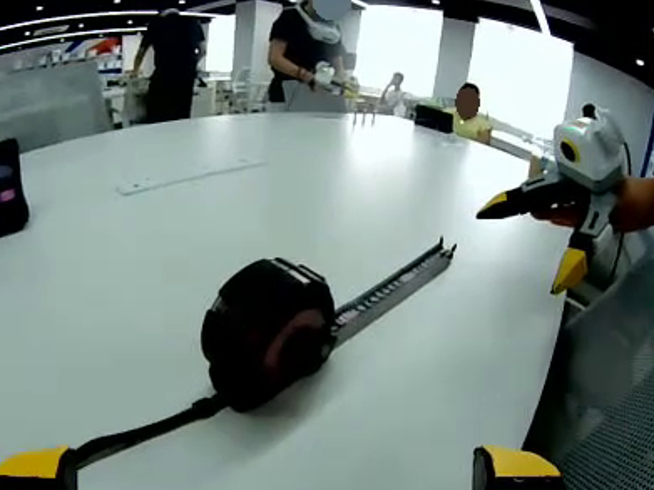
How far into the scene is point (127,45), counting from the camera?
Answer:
5.200 m.
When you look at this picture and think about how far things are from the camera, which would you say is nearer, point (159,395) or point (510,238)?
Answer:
Point (159,395).
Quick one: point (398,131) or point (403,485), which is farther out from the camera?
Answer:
Point (398,131).
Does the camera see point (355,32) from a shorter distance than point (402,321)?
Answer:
No.
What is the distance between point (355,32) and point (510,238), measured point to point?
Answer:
6.333 m.
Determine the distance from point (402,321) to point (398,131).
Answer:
1.305 m.
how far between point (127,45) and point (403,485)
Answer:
7.457 m.
